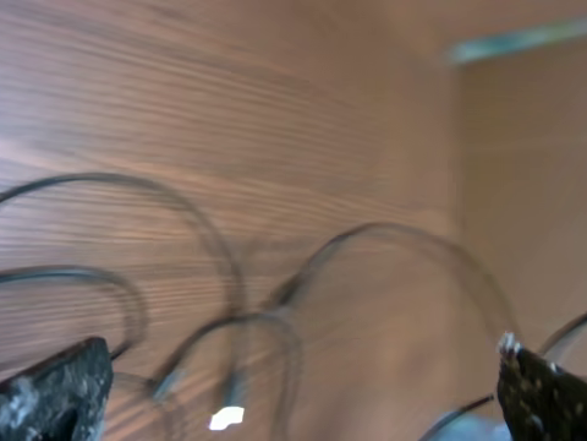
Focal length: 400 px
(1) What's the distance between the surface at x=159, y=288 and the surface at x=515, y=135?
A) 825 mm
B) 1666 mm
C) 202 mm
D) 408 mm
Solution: A
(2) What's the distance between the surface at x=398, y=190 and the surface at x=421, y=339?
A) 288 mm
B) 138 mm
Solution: A
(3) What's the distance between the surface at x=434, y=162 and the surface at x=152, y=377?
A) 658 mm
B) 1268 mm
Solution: A
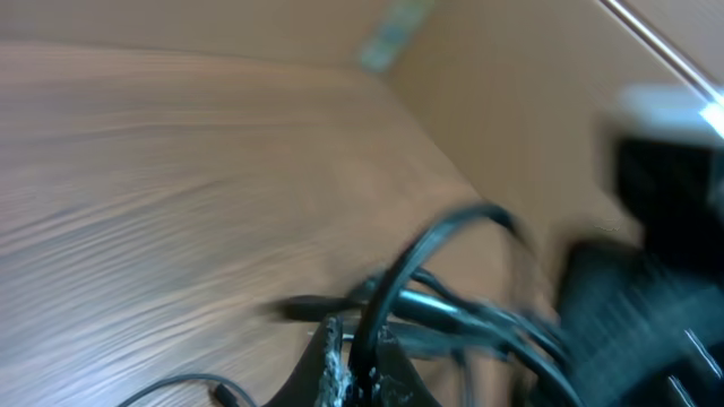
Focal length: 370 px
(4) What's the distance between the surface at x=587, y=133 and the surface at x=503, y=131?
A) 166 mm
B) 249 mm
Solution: A
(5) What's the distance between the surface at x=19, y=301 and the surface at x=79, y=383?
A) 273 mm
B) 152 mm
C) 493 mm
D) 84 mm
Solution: D
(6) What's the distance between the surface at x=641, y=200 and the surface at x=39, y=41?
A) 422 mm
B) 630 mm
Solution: B
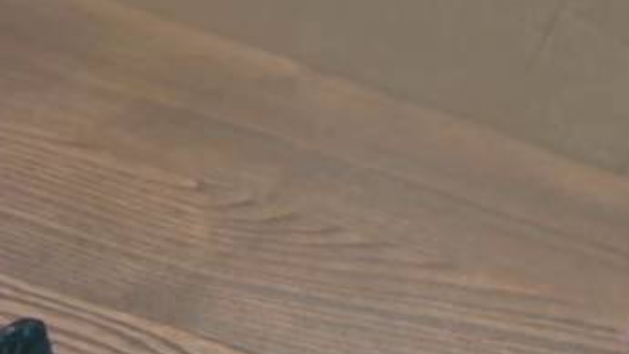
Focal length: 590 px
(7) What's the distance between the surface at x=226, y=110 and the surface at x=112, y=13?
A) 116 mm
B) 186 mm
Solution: B
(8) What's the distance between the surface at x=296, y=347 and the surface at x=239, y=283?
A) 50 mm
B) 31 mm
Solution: A
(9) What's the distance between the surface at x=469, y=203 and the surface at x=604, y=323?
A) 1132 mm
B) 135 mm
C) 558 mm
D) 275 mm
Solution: B
